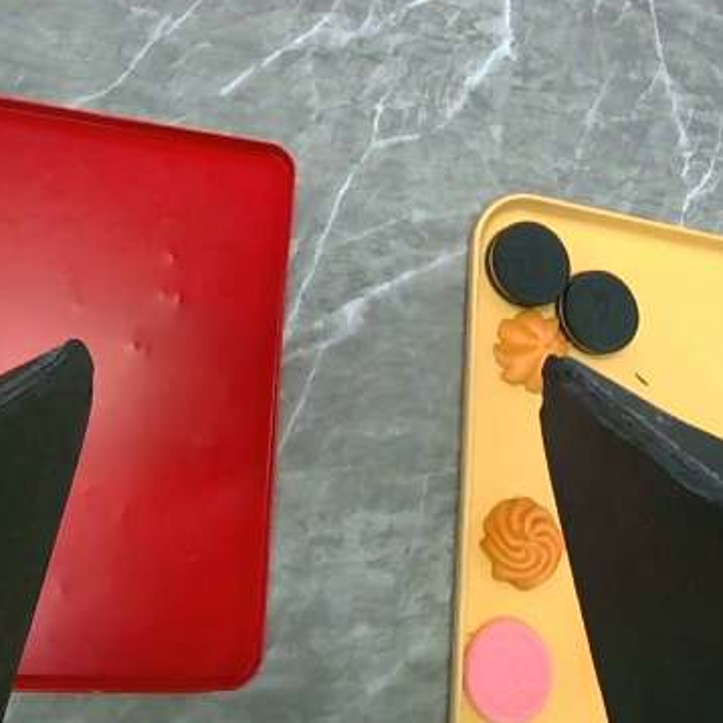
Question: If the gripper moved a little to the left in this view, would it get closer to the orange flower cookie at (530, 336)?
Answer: No

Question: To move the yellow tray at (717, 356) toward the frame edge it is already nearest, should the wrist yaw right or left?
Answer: Left

